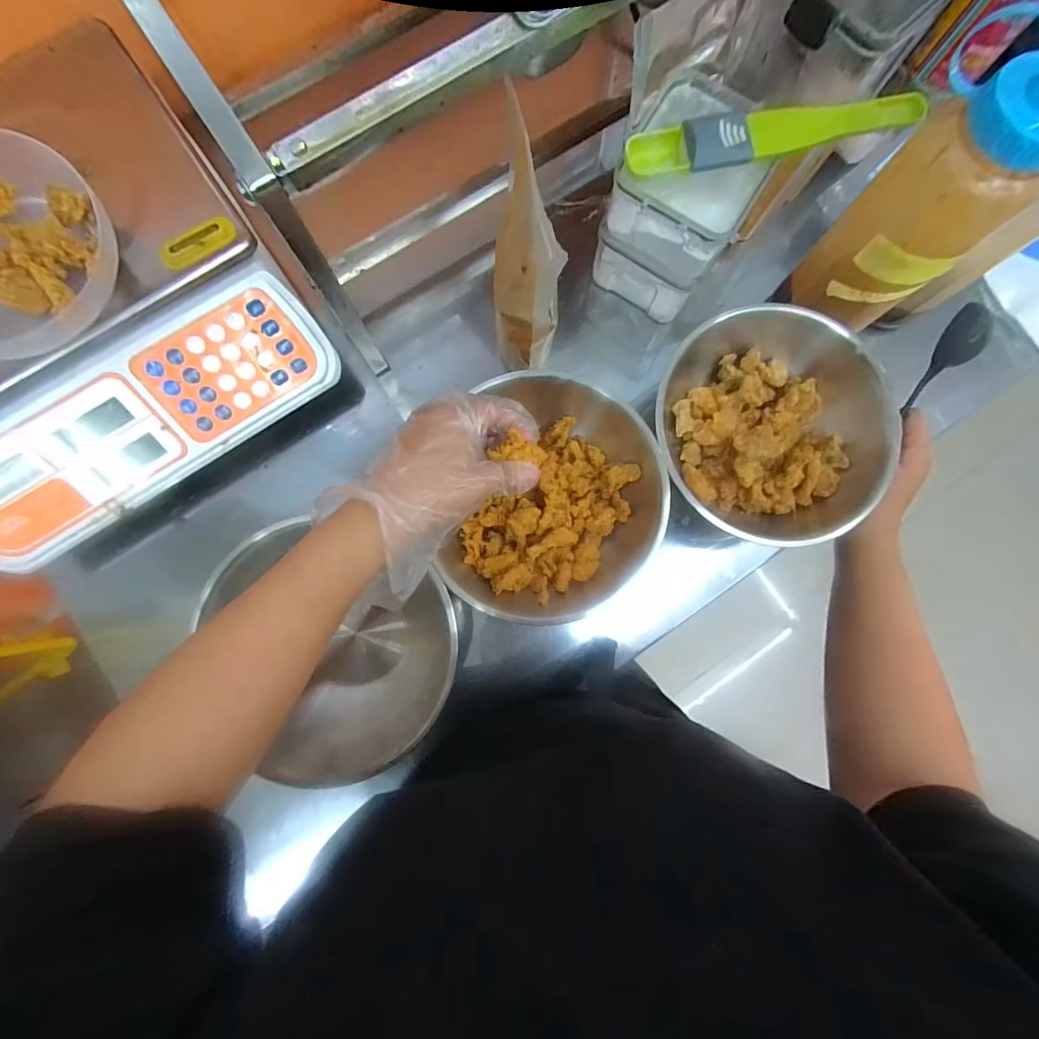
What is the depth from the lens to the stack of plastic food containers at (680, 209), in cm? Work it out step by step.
Edge pixels: (739, 93), (623, 300)
Actual size parallel to the image plane ≈ 20.7 cm
Apparent size = sqrt((739 - 623)^2 + (300 - 93)^2) = 237 px
Focal length ≈ 470 px
Distance from the camera = focal length * actual size / apparent size = 470 * 20.7 / 237 = 41.1 cm
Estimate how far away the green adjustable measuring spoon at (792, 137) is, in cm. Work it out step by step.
Edge pixels: (622, 157), (927, 105)
Actual size parallel to the image plane ≈ 22.8 cm
Apparent size = sqrt((927 - 622)^2 + (157 - 105)^2) = 309 px
Distance from the camera = focal length * actual size / apparent size = 470 * 22.8 / 309 = 34.7 cm
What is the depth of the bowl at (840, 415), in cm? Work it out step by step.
Edge pixels: (654, 421), (901, 421)
Actual size parallel to the image plane ≈ 21.6 cm
Apparent size = 901 - 654 = 247 px
Distance from the camera = focal length * actual size / apparent size = 470 * 21.6 / 247 = 41.1 cm
